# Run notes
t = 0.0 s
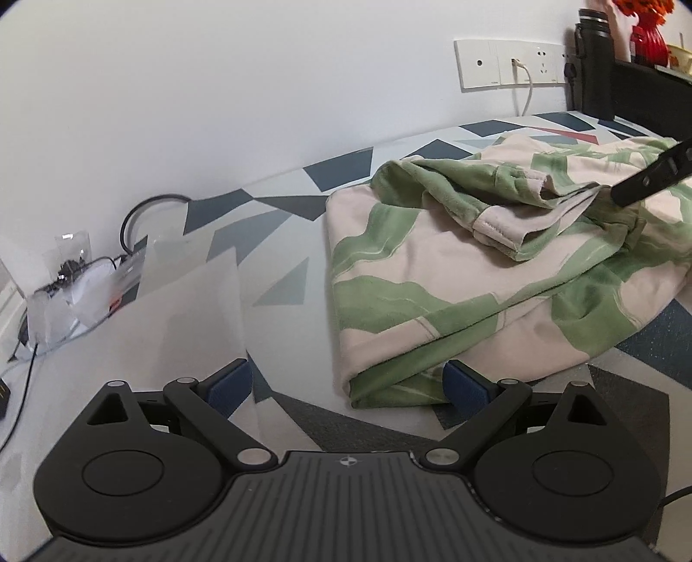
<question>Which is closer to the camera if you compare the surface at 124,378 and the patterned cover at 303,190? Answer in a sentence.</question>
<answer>Between the surface at 124,378 and the patterned cover at 303,190, the one more in the foreground is the surface at 124,378.</answer>
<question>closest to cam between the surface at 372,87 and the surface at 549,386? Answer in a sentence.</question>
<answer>Between the surface at 372,87 and the surface at 549,386, the one more in the foreground is the surface at 549,386.</answer>
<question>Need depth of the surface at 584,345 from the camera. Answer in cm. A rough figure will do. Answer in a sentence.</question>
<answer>The distance between the lens and the surface at 584,345 is 13 centimetres.</answer>
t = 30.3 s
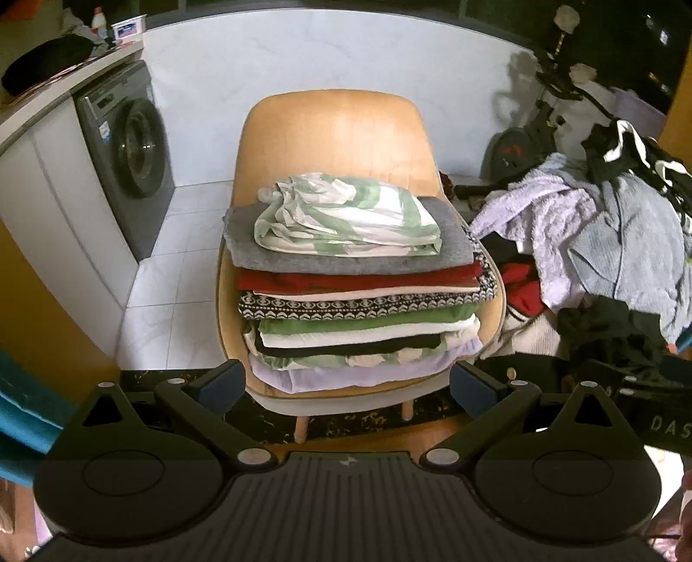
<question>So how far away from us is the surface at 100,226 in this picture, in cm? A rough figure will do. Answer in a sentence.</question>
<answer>The surface at 100,226 has a depth from the camera of 96 centimetres.</answer>
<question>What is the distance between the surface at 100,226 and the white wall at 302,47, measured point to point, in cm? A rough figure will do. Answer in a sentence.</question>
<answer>Going straight from the surface at 100,226 to the white wall at 302,47 covers 122 centimetres.</answer>
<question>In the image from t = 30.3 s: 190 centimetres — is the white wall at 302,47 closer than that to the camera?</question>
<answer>Yes</answer>
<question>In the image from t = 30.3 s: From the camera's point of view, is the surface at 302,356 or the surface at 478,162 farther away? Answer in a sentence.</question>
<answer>Checking the surface at 478,162 against the surface at 302,356, the farther from the camera turns out to be the surface at 478,162.</answer>
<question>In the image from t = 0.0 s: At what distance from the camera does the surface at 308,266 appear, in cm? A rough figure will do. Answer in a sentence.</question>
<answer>Relative to the camera, the surface at 308,266 sits at a depth of 26 centimetres.</answer>
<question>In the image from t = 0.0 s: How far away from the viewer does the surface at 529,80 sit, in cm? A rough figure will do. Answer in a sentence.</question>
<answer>The depth of the surface at 529,80 is 42 centimetres.</answer>
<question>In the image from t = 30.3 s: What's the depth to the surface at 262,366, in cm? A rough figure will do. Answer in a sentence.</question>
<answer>The distance from the camera to the surface at 262,366 comes out to 53 centimetres.</answer>
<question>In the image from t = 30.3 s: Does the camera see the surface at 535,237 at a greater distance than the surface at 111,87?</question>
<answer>No</answer>
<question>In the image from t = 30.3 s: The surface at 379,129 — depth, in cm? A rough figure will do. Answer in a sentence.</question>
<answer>The range from the camera to the surface at 379,129 is 66 centimetres.</answer>
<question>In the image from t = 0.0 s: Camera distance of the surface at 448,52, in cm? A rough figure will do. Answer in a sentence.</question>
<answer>The surface at 448,52 sits 40 centimetres from the camera.</answer>
